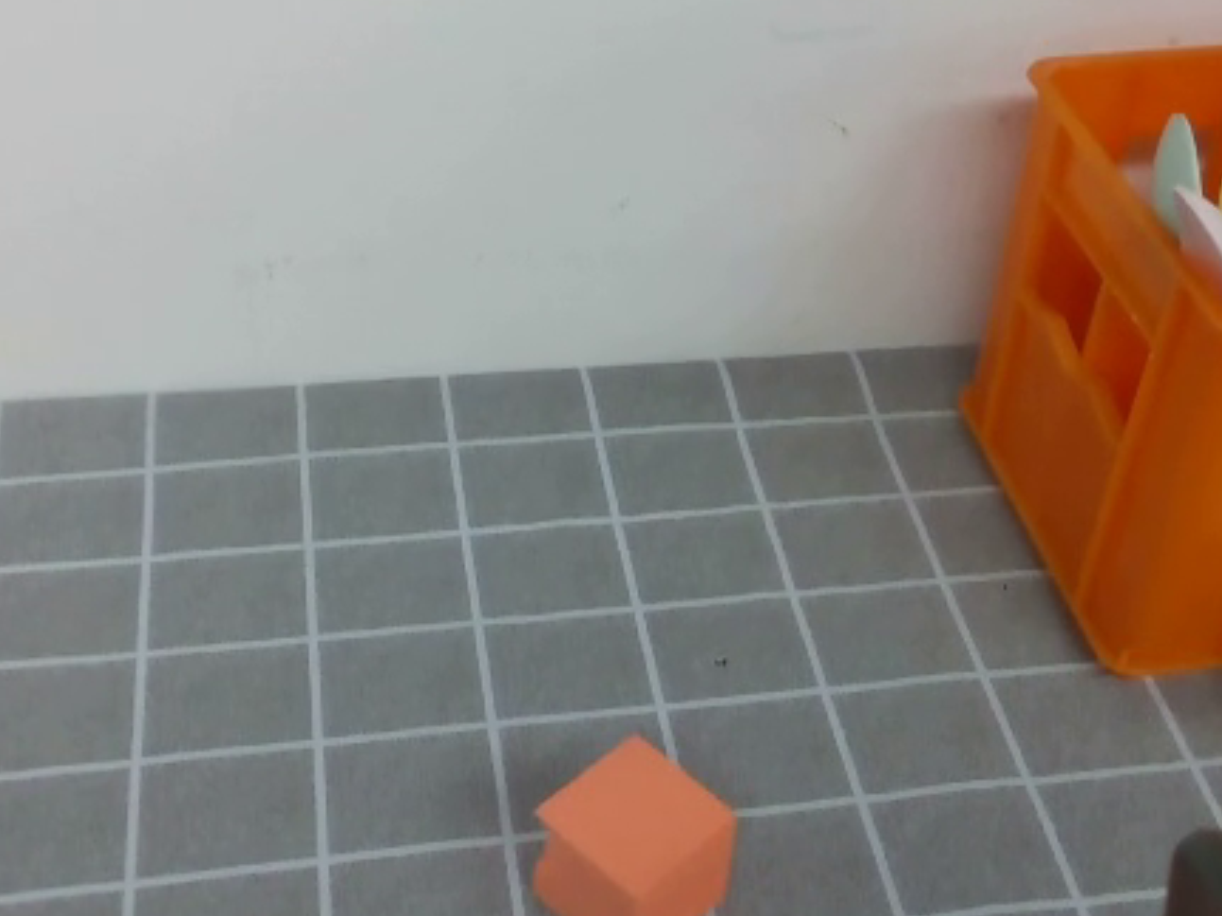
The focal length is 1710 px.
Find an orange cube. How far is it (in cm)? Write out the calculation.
Position in the image: (636, 855)
Endpoints: (562, 790), (702, 914)
Apparent size = sqrt((702 - 562)**2 + (914 - 790)**2) = 187 px
True size ~ 5.0 cm
Distance from the camera = focal length * true size / apparent size = 1710 * 5.0 / 187 = 45.7 cm
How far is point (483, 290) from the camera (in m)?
0.596
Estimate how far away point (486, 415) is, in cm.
60.2
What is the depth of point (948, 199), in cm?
60.0
